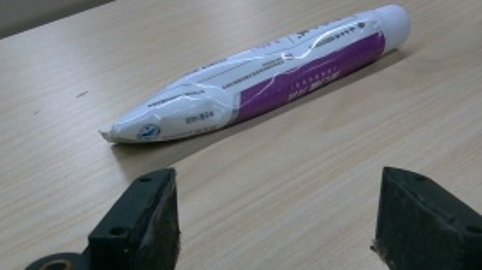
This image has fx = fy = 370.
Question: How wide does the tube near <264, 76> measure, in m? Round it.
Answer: 0.04 m.

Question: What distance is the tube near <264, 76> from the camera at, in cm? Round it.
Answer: 21 cm.

